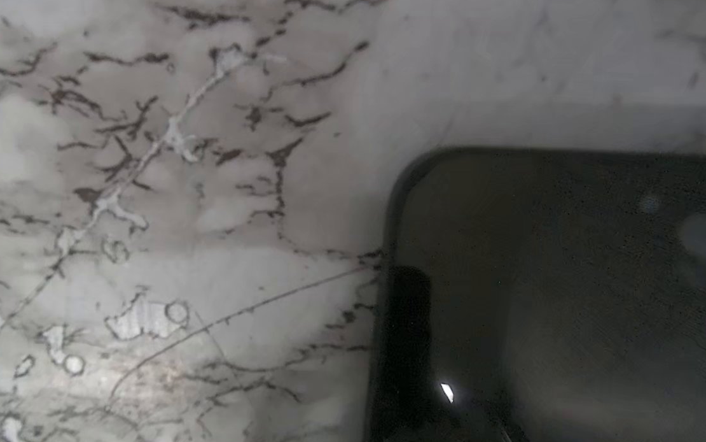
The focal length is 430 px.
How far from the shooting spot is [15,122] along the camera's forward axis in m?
0.08

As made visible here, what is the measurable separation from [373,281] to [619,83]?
0.183ft

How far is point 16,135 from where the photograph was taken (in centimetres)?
7.7

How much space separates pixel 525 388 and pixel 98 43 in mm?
106

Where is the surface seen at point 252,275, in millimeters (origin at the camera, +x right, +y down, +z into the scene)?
(-22, 11, 89)

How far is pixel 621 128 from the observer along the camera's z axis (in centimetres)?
9.3

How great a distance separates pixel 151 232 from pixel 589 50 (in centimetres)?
8.9

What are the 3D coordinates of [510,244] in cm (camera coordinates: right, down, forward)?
(2.9, 0.5, 9.0)

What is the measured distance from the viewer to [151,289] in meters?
0.09

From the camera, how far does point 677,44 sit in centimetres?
9.1

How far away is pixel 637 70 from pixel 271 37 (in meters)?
0.07

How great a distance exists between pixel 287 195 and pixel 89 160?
4.1 centimetres

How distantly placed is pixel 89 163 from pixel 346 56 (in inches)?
2.17

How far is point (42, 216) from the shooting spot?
80mm

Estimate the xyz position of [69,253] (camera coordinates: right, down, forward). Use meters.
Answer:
(-0.062, 0.006, 0.083)

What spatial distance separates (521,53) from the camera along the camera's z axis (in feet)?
0.29

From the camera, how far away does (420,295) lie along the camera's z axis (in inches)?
3.66

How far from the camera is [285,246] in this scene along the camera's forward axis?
0.09 m
